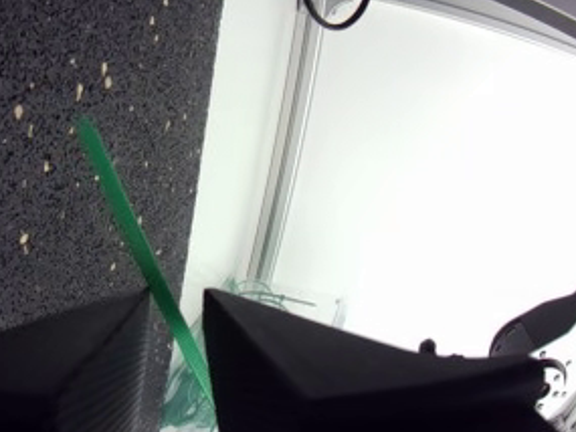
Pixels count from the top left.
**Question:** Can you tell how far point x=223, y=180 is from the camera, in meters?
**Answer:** 0.492m

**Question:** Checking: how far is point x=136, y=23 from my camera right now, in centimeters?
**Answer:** 20.9cm

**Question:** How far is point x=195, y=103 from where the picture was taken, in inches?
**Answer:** 12.4in

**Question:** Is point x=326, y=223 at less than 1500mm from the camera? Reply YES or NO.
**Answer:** YES

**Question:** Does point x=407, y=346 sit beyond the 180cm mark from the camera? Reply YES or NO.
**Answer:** NO

